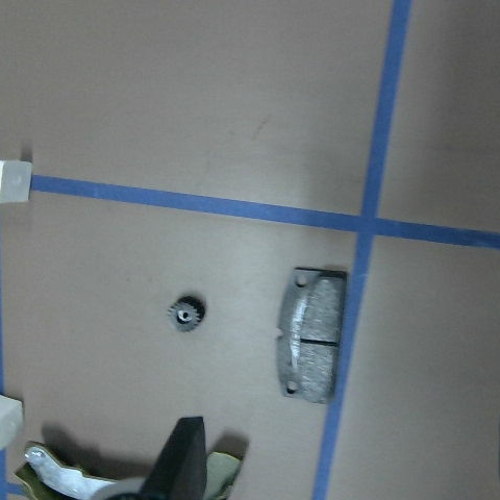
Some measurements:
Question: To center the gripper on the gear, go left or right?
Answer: left

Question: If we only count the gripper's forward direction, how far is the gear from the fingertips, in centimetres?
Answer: 14.8

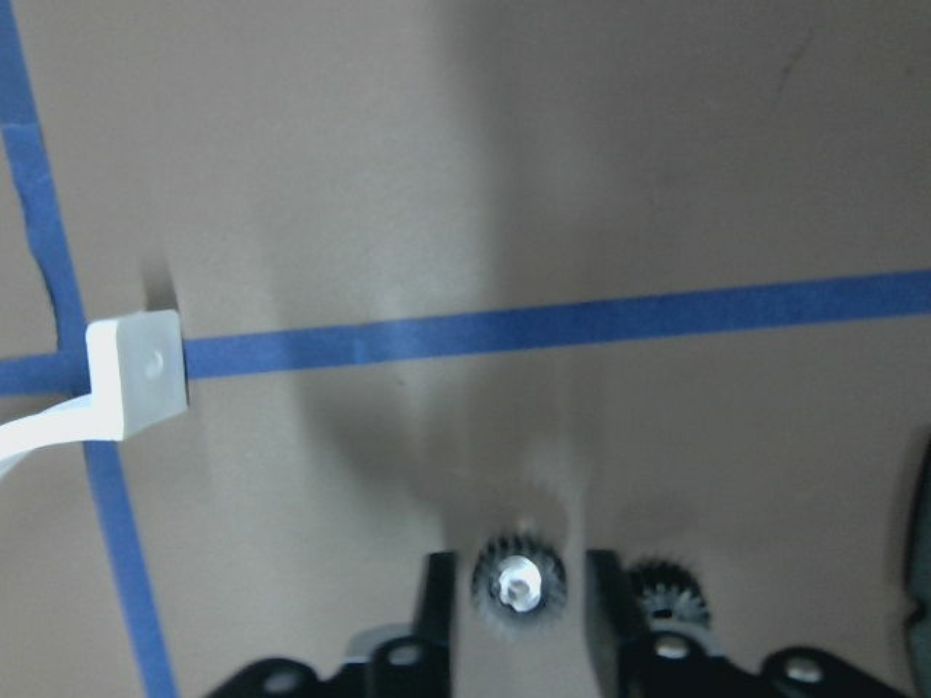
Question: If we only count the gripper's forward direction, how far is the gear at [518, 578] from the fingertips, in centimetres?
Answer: 1.0

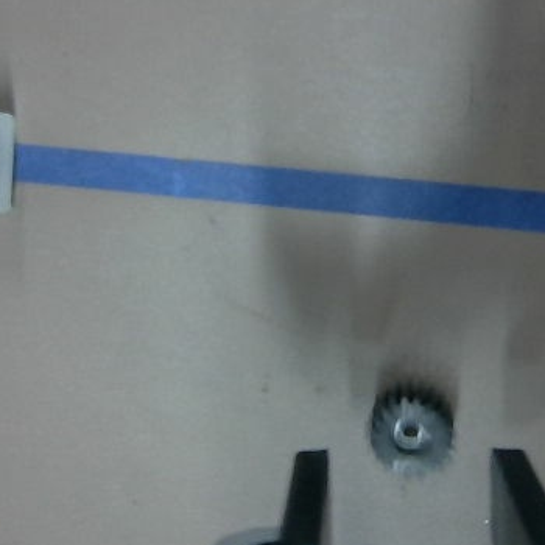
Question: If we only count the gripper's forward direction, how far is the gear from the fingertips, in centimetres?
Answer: 3.0

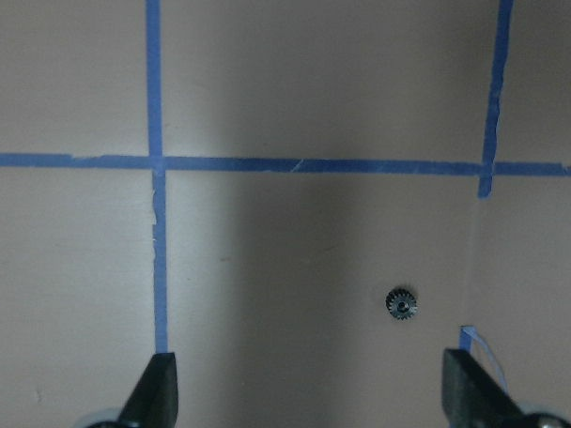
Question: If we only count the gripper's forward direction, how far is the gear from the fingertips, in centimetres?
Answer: 17.3

